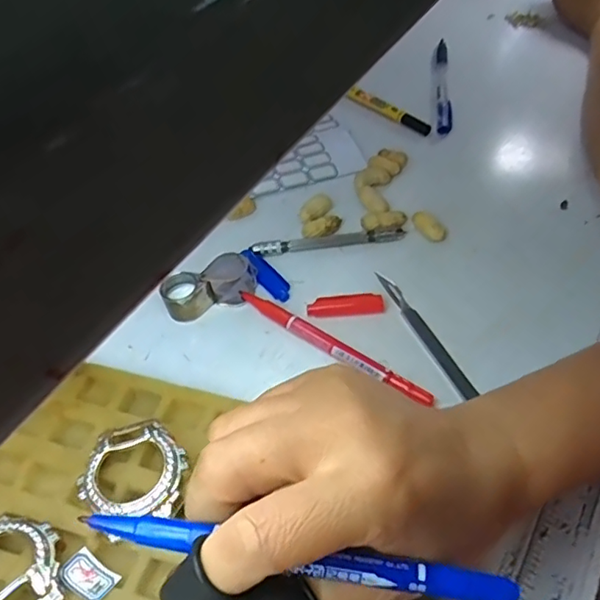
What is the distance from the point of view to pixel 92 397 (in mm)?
302

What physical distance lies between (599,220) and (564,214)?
0.023 meters

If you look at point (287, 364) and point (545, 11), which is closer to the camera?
point (287, 364)

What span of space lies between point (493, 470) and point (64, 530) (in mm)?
190

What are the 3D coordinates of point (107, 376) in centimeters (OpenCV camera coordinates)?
(-10.5, 4.1, 30.9)

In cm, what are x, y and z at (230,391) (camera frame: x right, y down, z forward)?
(-3.9, 5.1, 31.9)

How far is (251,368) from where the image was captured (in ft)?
1.072

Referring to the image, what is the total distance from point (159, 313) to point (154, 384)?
0.064 m

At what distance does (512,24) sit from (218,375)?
0.501 metres

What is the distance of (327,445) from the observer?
0.175m

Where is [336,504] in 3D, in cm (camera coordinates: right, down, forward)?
(1.0, 5.7, 15.9)

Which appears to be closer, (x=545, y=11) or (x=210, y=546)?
(x=210, y=546)

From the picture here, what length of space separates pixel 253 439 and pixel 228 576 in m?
0.038

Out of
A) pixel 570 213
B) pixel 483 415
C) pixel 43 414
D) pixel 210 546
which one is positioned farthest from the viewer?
pixel 570 213

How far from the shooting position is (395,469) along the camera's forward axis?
0.168m

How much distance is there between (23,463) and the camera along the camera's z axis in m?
0.279

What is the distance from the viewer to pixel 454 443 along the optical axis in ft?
0.658

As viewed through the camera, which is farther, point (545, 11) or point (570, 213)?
point (545, 11)

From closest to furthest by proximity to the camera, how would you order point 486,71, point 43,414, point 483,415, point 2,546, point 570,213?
point 483,415, point 2,546, point 43,414, point 570,213, point 486,71

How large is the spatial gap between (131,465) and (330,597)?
135 millimetres

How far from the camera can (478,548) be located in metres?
0.190

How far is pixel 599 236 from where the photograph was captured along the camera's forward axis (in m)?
0.390

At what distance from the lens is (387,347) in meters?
0.335
